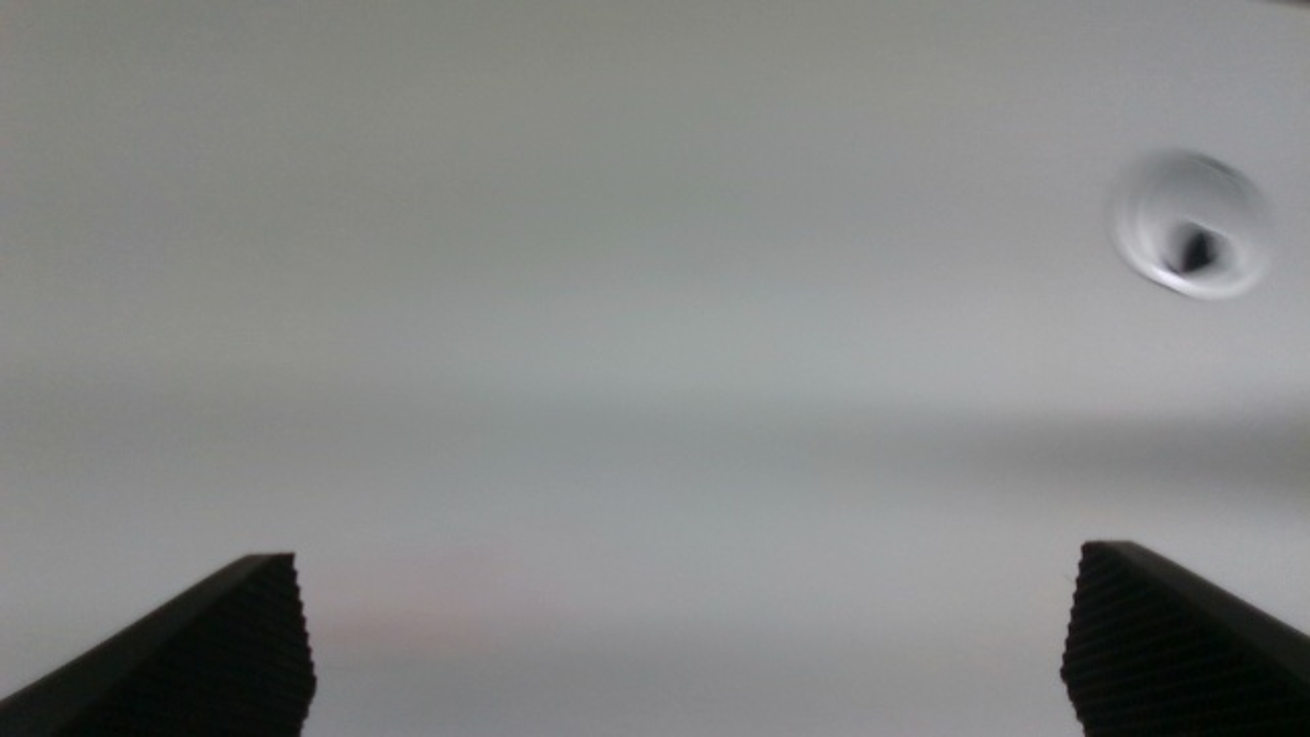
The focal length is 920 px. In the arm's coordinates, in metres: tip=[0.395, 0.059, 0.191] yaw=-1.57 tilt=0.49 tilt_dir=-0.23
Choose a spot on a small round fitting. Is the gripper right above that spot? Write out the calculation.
Small round fitting: pixel (1188, 228)
Where the gripper would land: (604, 533)
Error right in the picture ≈ 0.218 m
Error up in the picture ≈ 0.113 m
Picture right, in the arm's axes = (cos(yaw), sin(yaw)) = (cos(-1.57), sin(-1.57)) = (0.001, -1.000)
Picture up, in the arm's axes = (-sin(yaw), cos(yaw)) = (1.000, 0.001)
Move = error right × picture right + error up × picture up = 0.218 × (0.001, -1.000) + 0.113 × (1.000, 0.001) = (0.113, -0.218) m
Target = tip + move = (0.395, 0.059) + (0.113, -0.218) = (0.508, -0.159) m
Distance to move = √(0.113² + (-0.218)²) = 0.246 m
Lined up (within 0.02 m)? 0.246 ≥ 0.02, so no
